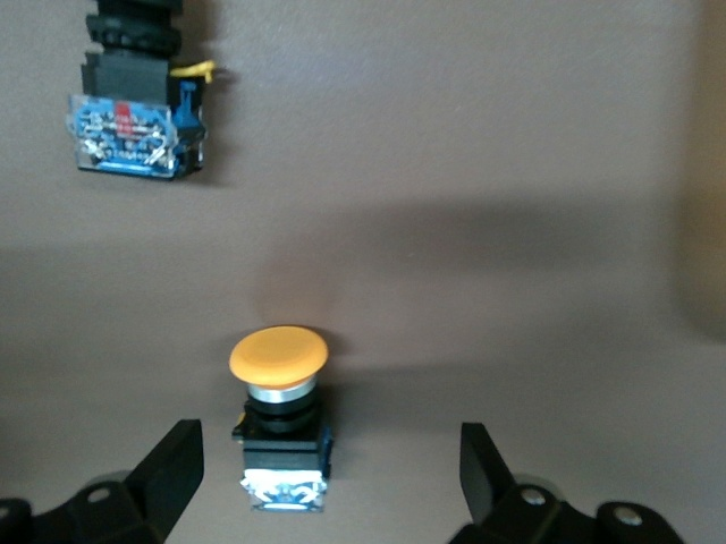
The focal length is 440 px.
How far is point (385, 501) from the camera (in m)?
0.222
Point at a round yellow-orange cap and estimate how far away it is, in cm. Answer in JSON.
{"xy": [276, 357], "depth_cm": 17.2}
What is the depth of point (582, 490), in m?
0.216
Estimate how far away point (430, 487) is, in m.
0.219
